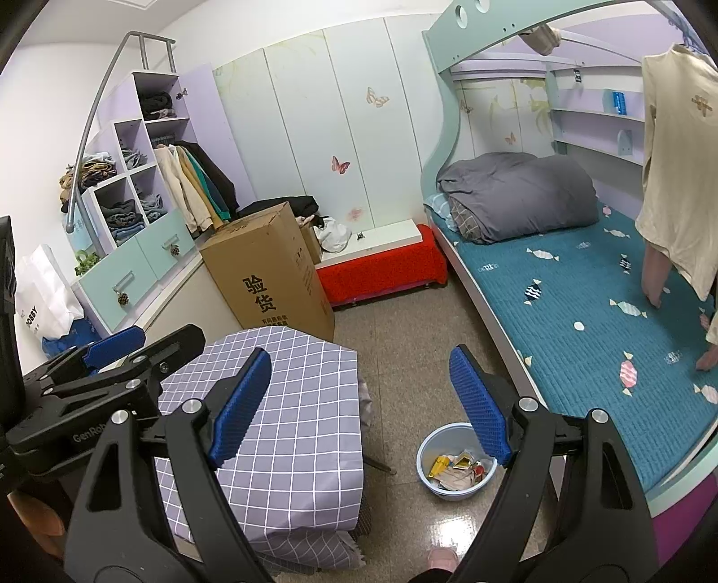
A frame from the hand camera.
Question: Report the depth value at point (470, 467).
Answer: About 712 millimetres from the camera.

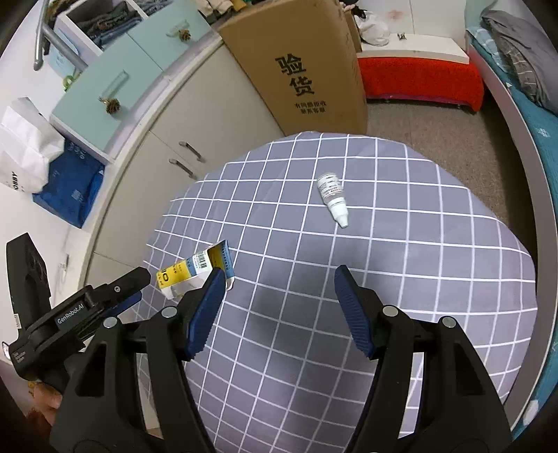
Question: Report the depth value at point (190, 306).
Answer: About 77 millimetres from the camera.

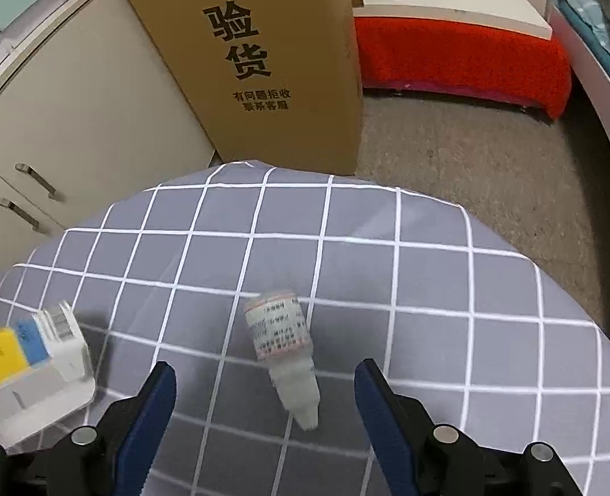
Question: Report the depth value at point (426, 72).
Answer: About 1031 millimetres from the camera.

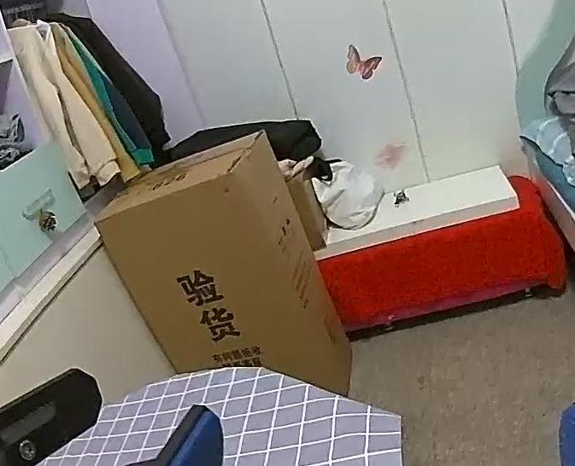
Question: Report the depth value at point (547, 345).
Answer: About 1447 millimetres from the camera.

